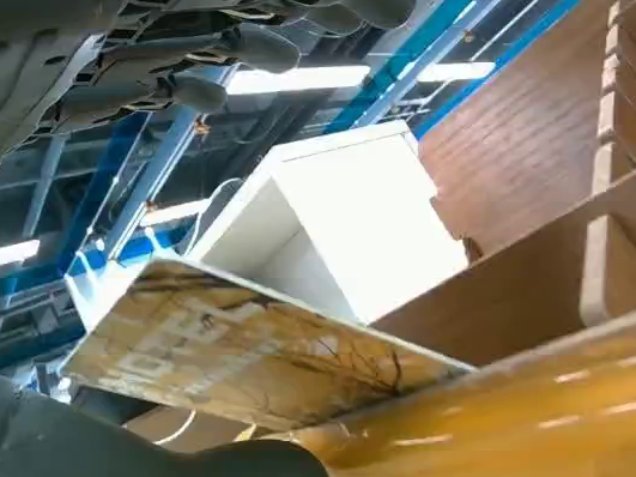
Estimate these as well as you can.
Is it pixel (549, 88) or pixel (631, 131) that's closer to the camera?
pixel (631, 131)
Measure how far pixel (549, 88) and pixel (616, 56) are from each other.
0.061 m
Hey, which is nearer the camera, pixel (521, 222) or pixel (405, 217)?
pixel (521, 222)
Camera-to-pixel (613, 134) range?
0.104 m
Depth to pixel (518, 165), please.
0.207 m
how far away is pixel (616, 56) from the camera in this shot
0.134 m
